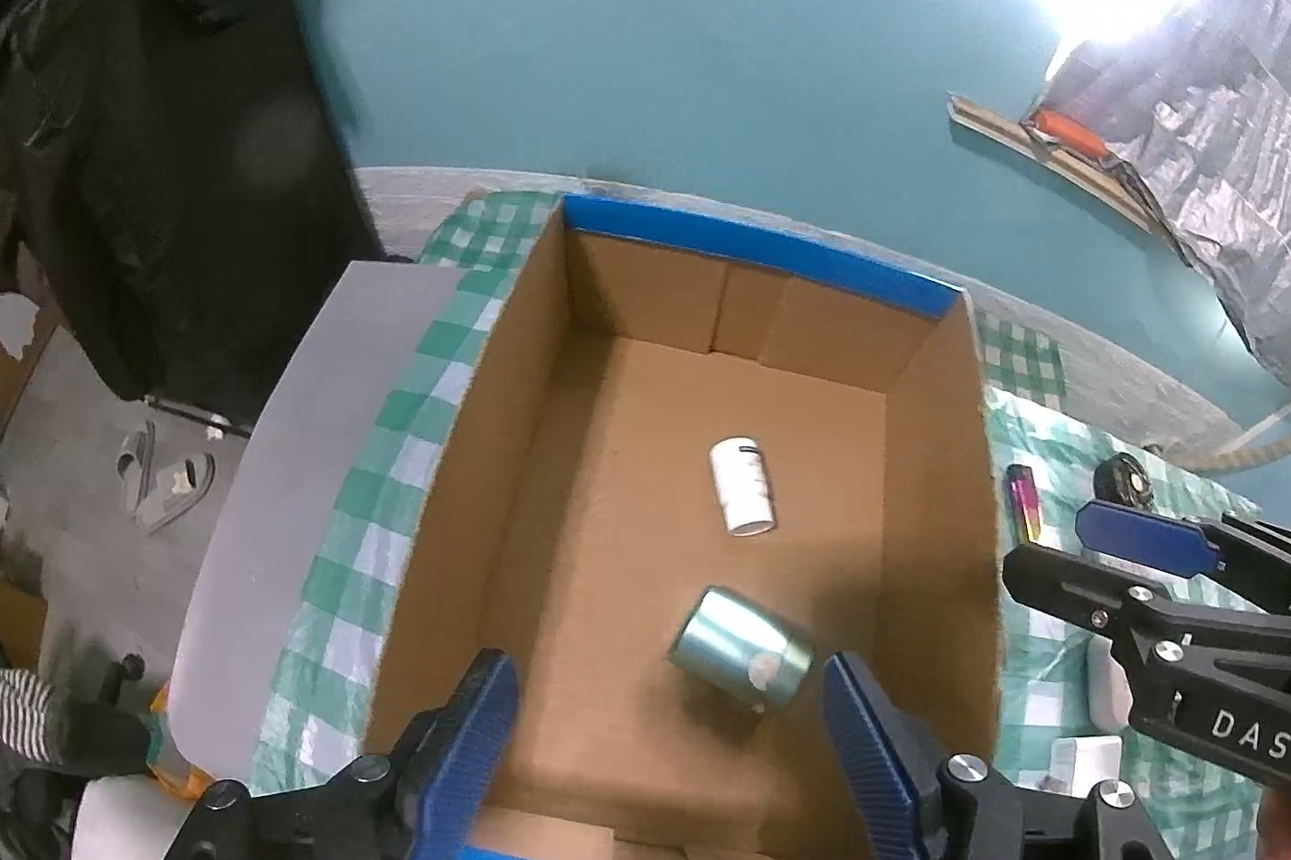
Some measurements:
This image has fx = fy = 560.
To place the open cardboard box at [942, 481] at the metal cup at [740, 659], the robot would have to move it horizontally to the left in the image.
The answer for where the metal cup at [740, 659] is vertically in the image relative to the white pill bottle at [740, 489] is down.
The photo shows the open cardboard box at [942, 481], relative to the white pill bottle at [740, 489], on the right.
In this shot, the vertical image direction of the open cardboard box at [942, 481] with respect to the metal cup at [740, 659] is up.
